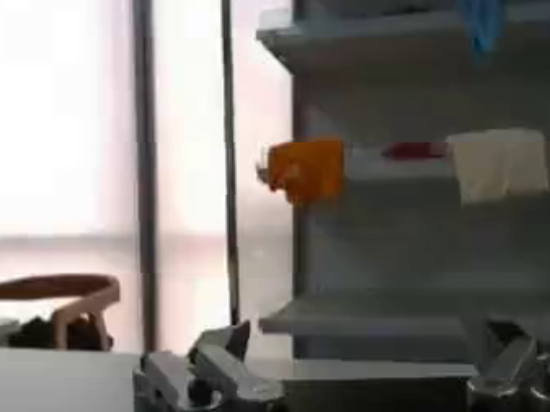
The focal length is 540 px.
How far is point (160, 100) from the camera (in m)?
2.045
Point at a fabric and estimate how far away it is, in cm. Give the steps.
Position in the image: (498, 156)
Edge pixels: (456, 170), (545, 157)
Size in pixels = √((545 - 456)² + (170 - 157)²) = 90 px
Real size ≈ 19.0 cm
Depth = focal length · real size / size in pixels = 540 · 19.0 / 90 = 114.0 cm
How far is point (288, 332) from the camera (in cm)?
127.9
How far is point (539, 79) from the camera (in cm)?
153.2
